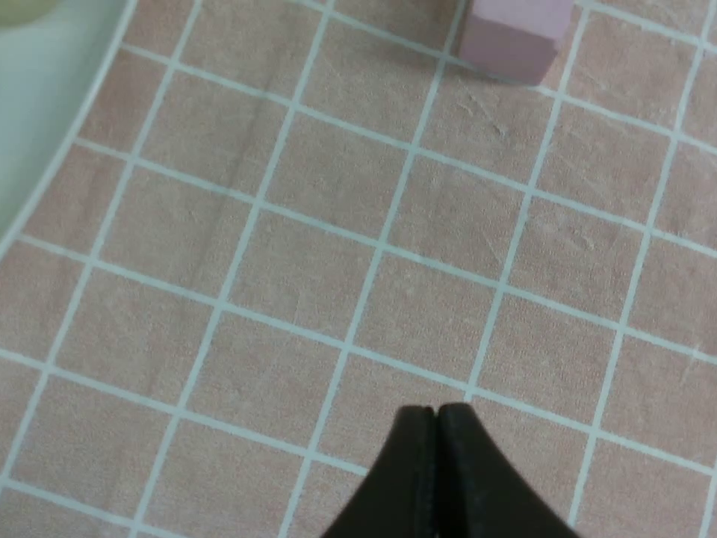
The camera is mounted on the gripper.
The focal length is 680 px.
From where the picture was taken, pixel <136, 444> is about 248 mm away.
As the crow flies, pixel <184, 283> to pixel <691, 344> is 194 mm.
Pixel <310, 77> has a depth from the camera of 269 mm.
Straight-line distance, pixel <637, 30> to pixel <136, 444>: 252 mm.
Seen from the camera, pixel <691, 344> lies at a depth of 254 mm.
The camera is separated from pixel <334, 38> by 272 mm.
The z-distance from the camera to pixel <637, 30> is 273 mm.
